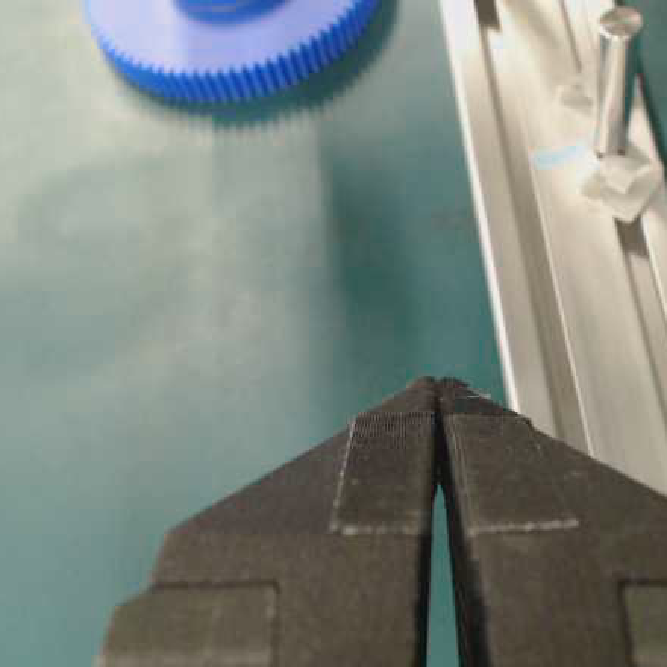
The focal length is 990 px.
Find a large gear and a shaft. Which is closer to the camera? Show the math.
Large gear: pixel (226, 53), depth ≈ 36.0 cm
Shaft: pixel (613, 76), depth ≈ 27.5 cm
Comparison: 27.5 < 36.0
Closer to the camera: shaft
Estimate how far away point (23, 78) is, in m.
0.386
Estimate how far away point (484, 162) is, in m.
0.324
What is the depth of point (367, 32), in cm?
37.6
